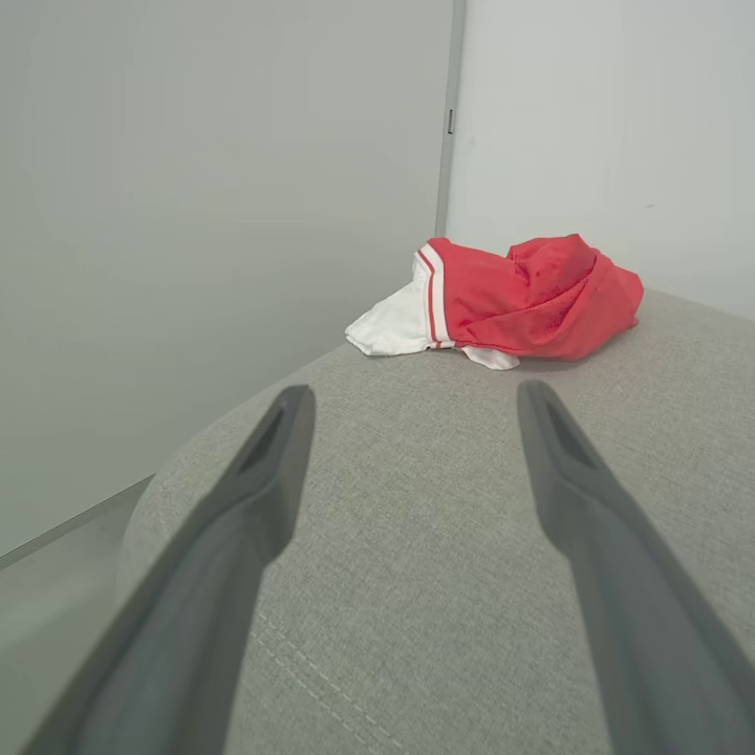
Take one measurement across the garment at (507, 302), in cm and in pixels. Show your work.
Physical size ~ 22.6 cm
Opposite edges: (376, 305), (641, 299)
Apparent size = sqrt((641 - 376)**2 + (305 - 299)**2) = 265 px
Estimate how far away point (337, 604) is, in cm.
23.6
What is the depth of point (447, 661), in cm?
21.7
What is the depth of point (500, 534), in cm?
26.1
